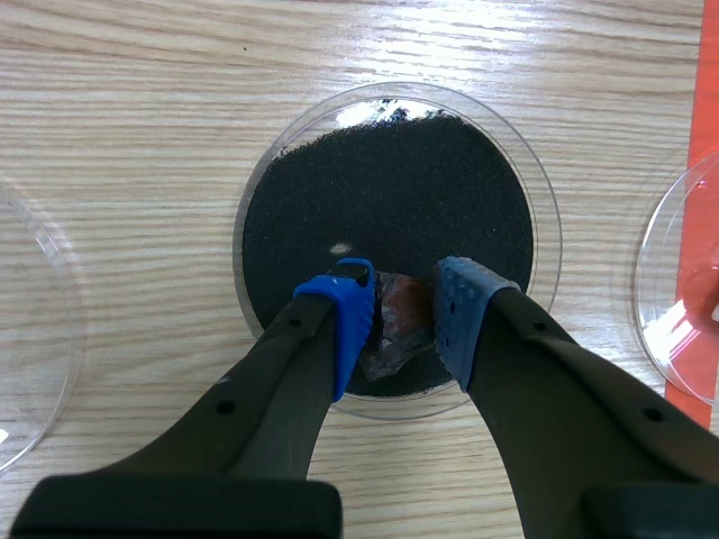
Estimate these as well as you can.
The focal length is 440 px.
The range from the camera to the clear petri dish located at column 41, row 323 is 118 millimeters.
